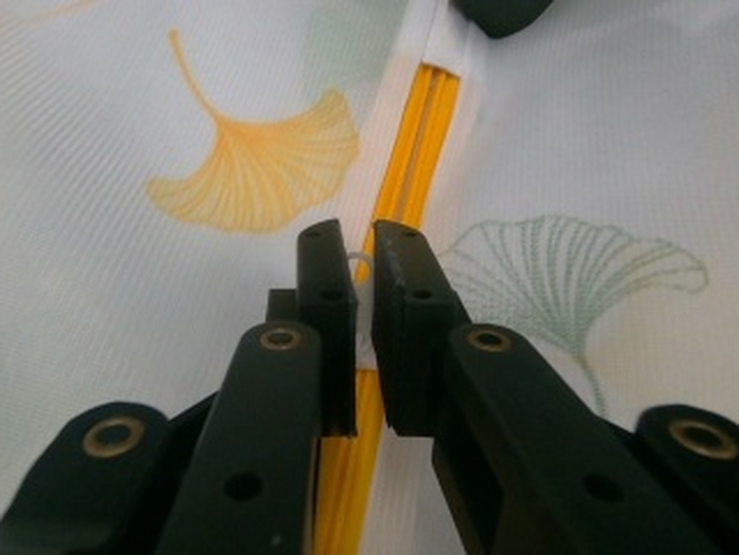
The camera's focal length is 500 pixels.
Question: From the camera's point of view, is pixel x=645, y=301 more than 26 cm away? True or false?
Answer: False.

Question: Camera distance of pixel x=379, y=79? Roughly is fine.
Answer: In camera coordinates, pixel x=379, y=79 has a depth of 13 cm.

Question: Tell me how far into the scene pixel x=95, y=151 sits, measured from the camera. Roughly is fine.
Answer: The scene depth at pixel x=95, y=151 is 11 cm.

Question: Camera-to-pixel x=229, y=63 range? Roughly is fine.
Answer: From the viewpoint of this photo, pixel x=229, y=63 is 12 cm away.

